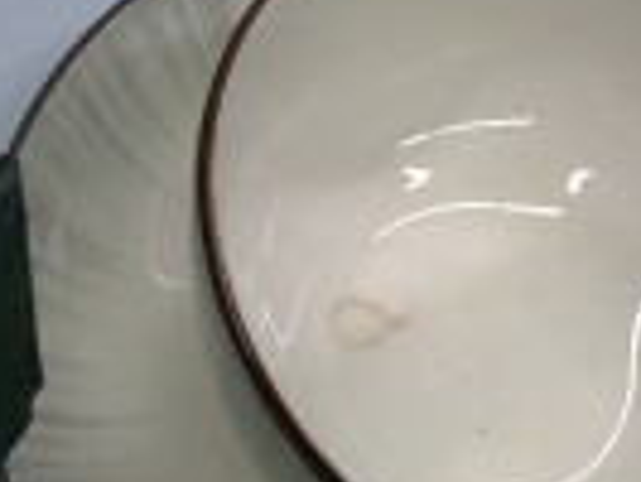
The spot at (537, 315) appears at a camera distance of 21.0 cm.
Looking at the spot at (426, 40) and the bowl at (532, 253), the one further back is the bowl at (532, 253).
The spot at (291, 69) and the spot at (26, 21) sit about 9.3 cm from each other.
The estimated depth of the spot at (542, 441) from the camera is 19.9 cm.
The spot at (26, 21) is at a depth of 22.8 cm.
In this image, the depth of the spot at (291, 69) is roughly 16.0 cm.
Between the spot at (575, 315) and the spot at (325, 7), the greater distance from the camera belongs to the spot at (575, 315).
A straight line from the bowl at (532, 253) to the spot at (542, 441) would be 3.9 cm long.
